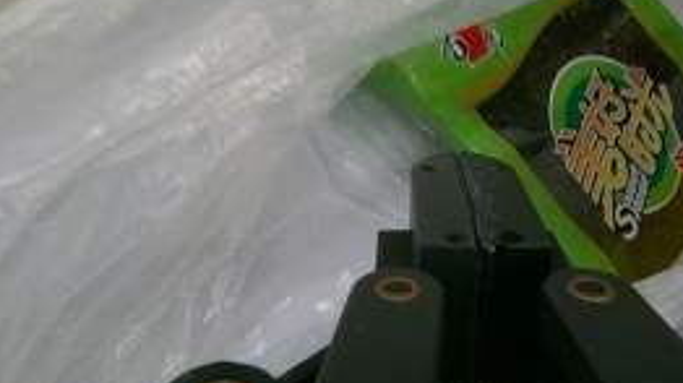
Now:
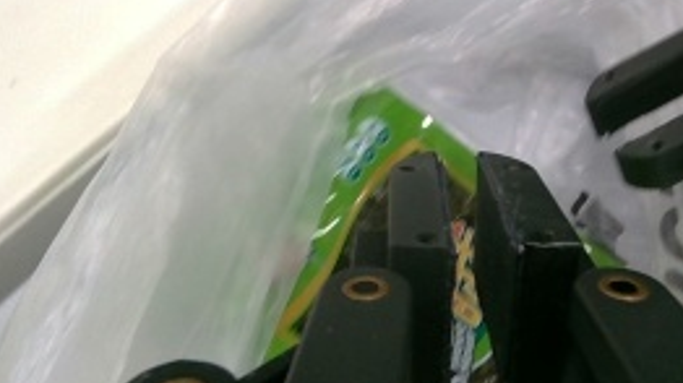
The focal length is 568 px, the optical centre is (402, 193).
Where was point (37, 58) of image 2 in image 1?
out of view
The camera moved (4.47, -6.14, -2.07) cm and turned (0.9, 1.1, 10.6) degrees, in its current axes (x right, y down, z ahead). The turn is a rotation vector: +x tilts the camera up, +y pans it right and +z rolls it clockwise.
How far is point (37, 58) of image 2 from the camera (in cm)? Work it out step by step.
Same point in image 1: out of view, so can't triangulate
Estimated depth ≈ 19.6 cm
